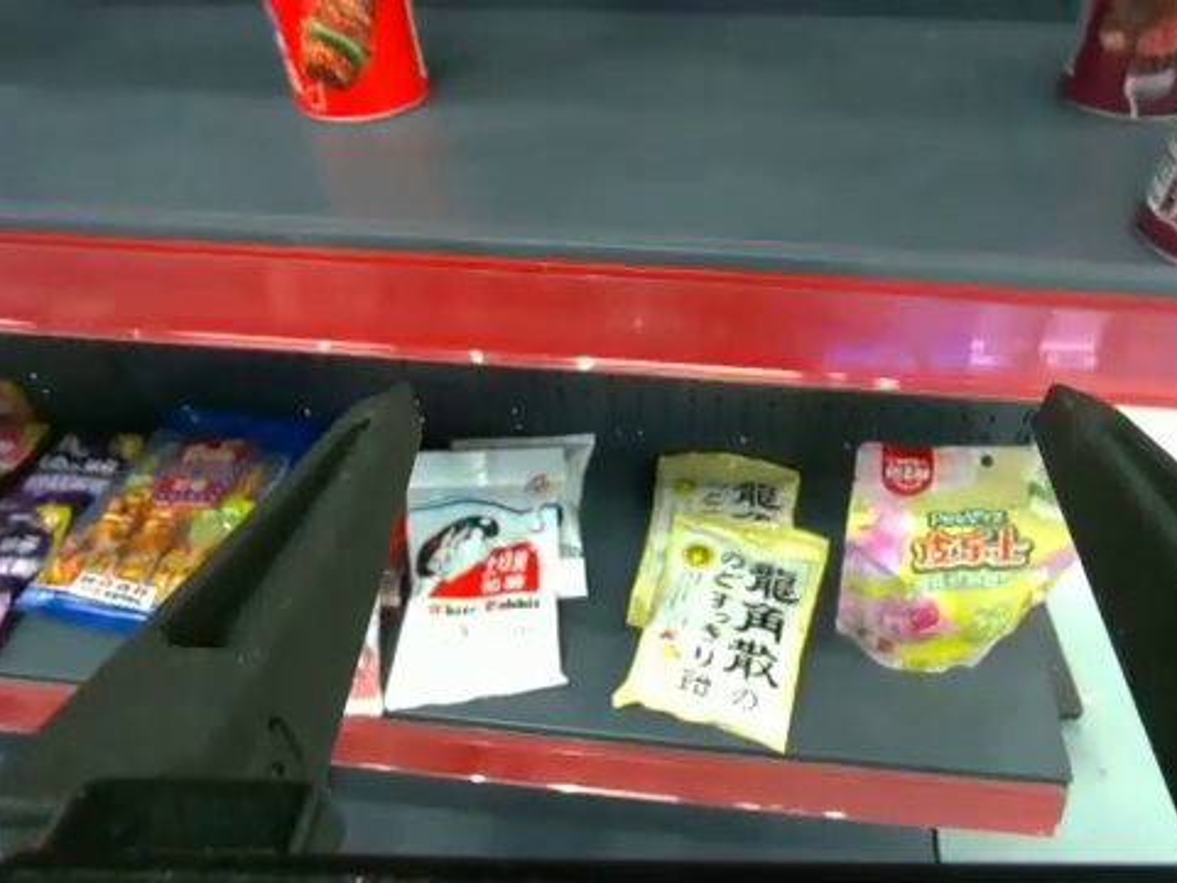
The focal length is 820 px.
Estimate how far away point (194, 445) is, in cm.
77.3
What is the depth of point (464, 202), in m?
0.33
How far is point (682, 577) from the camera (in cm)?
67.3
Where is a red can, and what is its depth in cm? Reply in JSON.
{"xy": [366, 69], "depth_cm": 38.0}
